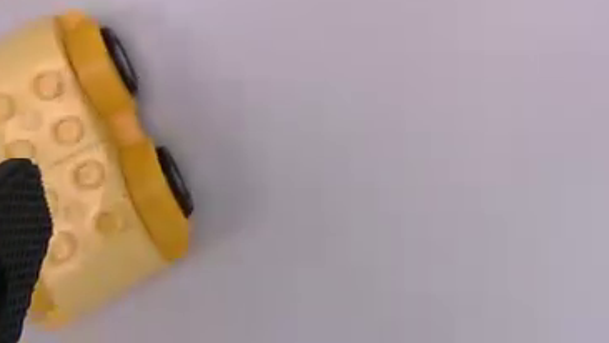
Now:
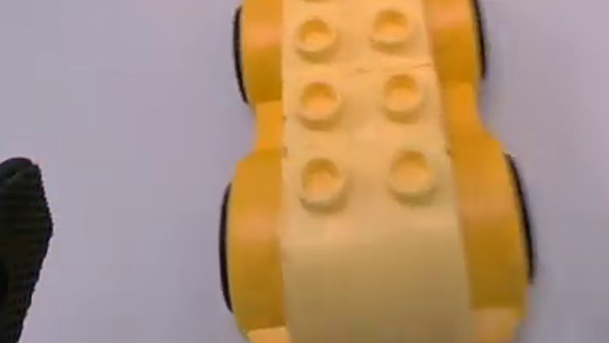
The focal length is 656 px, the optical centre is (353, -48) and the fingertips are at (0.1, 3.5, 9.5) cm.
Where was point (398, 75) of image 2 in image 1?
[82, 164]
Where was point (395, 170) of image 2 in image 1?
[98, 224]
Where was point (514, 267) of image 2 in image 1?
[181, 228]
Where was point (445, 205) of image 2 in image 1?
[134, 228]
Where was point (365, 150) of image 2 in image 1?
[78, 218]
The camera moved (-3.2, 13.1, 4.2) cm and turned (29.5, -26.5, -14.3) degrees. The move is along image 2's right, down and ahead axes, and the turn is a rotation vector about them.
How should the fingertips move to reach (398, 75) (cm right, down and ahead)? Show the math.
Same point in image 1: (82, 164)
Lens distortion: small
With the camera's turn undone = (82, 164) rotated by (-29.5, 26.5, 14.3) degrees = (268, 540)
Disparity in y = 540 - 75 = 465 px
Pixels from centre = 540 - (-48) = 588 px
Depth = (focal length * move down - pixels from centre * move ahead) / disparity = (656 * 13.1 - 588 * 4.2) / 465 = (8593.6 - 2469.6) / 465 = 6124 / 465 = 13.2 cm
Right of the camera = (x - centre x) * depth / focal length = (398 - 353) * 13.2 / 656 = 0.9 cm
Down from the camera = (y - centre y) * depth / focal length = (75 - (-48)) * 13.2 / 656 = 2.5 cm
Offset = (right, down, depth) - fingertips = (0.9, 2.5, 13.2) - (0.1, 3.5, 9.5) = (0.8, -1.0, 3.7) cm
Between the fingers? no
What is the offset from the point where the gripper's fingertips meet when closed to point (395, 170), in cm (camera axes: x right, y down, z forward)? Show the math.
Same point in image 1: (98, 224)
Lens distortion: small
With the camera's turn undone = (98, 224) rotated by (-29.5, 26.5, 14.3) degrees = (254, 644)
Disparity in y = 644 - 170 = 474 px
Pixels from centre = 644 - (-48) = 692 px
Depth = (focal length * move down - pixels from centre * move ahead) / disparity = (656 * 13.1 - 692 * 4.2) / 474 = (8593.6 - 2906.4) / 474 = 5687.2 / 474 = 12.0 cm
Right of the camera = (x - centre x) * depth / focal length = (395 - 353) * 12.0 / 656 = 0.8 cm
Down from the camera = (y - centre y) * depth / focal length = (170 - (-48)) * 12.0 / 656 = 4.0 cm
Offset = (right, down, depth) - fingertips = (0.8, 4.0, 12.0) - (0.1, 3.5, 9.5) = (0.7, 0.5, 2.5) cm
Between the fingers? no
